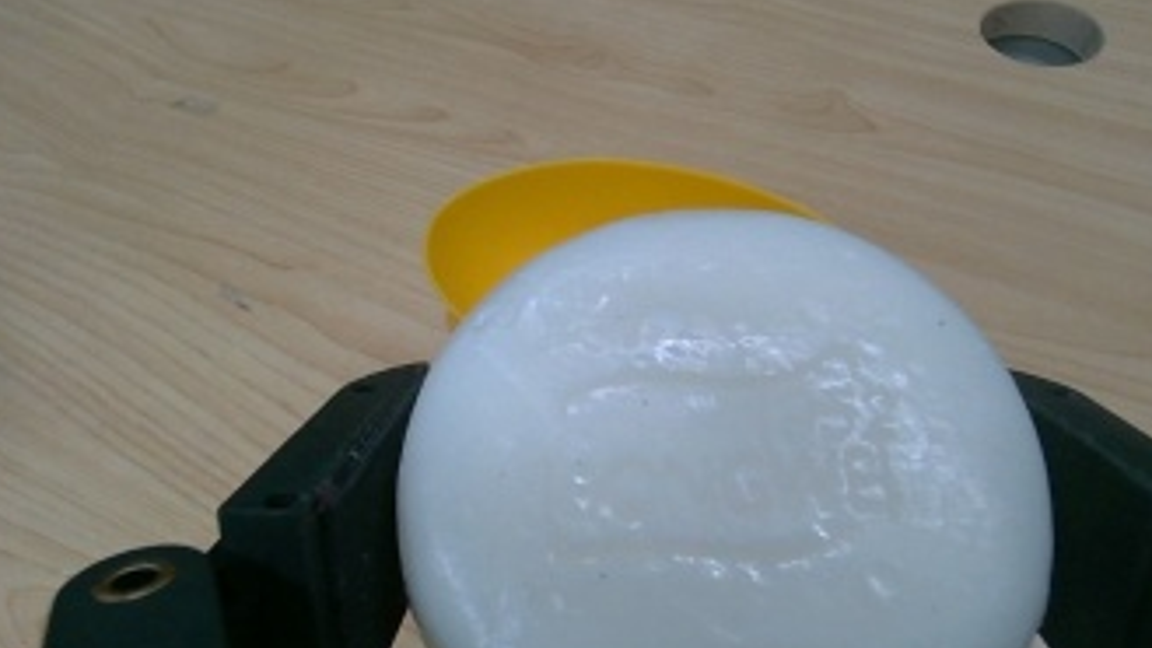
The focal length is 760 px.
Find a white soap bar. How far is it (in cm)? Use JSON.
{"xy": [726, 499], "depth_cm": 7.0}
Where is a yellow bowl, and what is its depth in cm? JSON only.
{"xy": [519, 211], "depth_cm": 21.7}
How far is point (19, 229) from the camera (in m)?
0.298
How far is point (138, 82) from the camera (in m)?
0.349
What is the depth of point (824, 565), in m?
0.067
